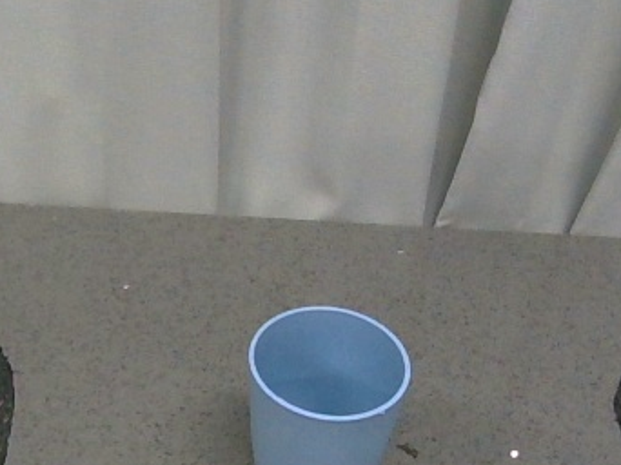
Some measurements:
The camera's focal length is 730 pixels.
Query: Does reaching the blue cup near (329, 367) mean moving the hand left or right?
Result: right
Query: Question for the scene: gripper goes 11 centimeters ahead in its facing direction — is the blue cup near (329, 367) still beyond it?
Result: yep
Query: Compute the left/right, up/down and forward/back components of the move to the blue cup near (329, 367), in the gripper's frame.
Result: right 4.0 centimeters / down 19.2 centimeters / forward 23.6 centimeters
